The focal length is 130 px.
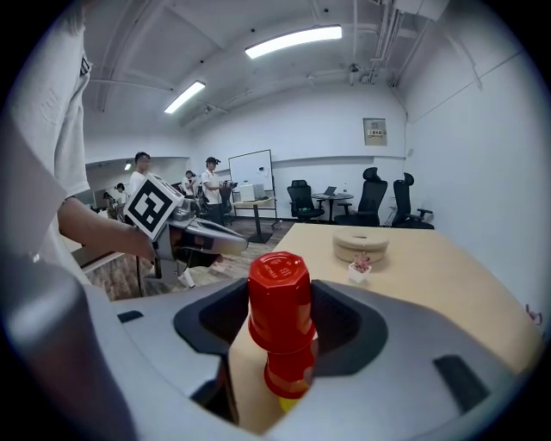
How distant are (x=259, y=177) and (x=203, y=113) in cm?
257.8

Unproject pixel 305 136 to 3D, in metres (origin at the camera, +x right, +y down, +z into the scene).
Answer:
(0.528, -1.670, 2.395)

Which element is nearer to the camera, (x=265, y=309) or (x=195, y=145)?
(x=265, y=309)

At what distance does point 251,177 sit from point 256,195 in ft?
3.558

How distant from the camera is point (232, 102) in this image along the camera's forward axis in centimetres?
249.4

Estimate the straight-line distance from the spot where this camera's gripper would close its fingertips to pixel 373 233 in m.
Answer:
0.518

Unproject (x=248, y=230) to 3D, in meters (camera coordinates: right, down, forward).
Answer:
(-0.695, 0.288, 2.831)

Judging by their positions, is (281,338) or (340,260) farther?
(340,260)

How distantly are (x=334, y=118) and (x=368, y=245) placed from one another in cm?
275.2

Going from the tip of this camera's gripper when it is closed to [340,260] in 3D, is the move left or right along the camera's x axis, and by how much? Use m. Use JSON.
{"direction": "right", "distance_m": 0.237}

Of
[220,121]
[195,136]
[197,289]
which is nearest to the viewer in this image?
[197,289]

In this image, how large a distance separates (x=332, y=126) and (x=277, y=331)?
296.9 cm

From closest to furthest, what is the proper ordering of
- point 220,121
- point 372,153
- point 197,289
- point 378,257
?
point 197,289
point 378,257
point 372,153
point 220,121

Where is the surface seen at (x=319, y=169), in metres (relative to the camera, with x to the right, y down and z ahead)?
(0.839, -1.007, 2.549)

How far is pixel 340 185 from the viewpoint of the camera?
2.484 m

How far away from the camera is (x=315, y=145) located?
7.813 ft

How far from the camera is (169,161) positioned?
10.196 feet

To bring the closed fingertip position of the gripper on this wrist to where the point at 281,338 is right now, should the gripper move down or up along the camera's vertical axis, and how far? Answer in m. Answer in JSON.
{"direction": "down", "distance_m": 0.047}

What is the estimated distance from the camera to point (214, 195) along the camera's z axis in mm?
2183

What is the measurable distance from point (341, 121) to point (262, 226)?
110.19 inches

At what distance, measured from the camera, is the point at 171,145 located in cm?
287.8

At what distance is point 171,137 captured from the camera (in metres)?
2.796

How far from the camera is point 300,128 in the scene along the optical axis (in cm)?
237.7

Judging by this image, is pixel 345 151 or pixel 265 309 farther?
pixel 345 151

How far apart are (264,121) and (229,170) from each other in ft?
5.253

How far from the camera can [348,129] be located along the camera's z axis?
6.697 ft

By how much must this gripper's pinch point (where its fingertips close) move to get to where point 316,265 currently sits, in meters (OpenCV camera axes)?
(0.139, 0.120, 0.332)
